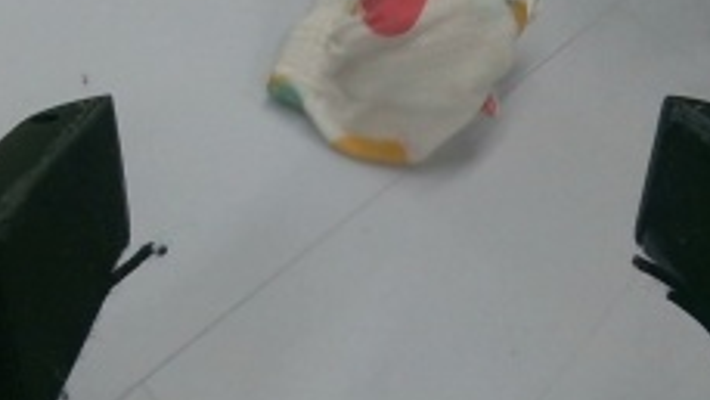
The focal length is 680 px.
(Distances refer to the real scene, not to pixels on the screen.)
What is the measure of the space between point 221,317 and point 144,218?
1.85 inches

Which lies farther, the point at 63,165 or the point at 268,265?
the point at 268,265

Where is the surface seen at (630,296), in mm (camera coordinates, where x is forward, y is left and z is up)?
(260, -106, -37)

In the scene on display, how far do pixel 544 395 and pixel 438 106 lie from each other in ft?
0.362

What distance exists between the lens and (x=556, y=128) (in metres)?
0.303

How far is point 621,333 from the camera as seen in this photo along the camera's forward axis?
0.249 metres

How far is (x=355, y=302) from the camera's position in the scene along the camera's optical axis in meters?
0.234

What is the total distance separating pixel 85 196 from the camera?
89mm

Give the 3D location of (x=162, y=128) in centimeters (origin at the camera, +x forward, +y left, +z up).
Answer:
(26.1, 7.5, 2.8)

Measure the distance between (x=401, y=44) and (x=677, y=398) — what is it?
16.0cm

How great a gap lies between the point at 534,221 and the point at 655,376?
0.071 metres

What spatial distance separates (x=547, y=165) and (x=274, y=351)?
144 millimetres

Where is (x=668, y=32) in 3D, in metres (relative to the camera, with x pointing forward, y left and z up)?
(0.360, -0.167, 0.089)

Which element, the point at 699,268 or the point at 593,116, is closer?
the point at 699,268

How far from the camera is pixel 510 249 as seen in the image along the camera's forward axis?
0.260 meters

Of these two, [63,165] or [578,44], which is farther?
[578,44]

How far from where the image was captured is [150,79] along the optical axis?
0.897 feet

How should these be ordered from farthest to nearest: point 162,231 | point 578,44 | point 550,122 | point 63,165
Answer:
point 578,44, point 550,122, point 162,231, point 63,165

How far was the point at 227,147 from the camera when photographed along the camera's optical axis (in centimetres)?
26.1

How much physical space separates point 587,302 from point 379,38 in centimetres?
12.6

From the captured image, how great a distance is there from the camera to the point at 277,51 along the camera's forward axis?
29.7 centimetres

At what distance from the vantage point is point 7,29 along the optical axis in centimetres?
27.4

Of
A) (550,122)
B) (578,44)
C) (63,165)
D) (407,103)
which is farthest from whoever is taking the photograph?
(578,44)
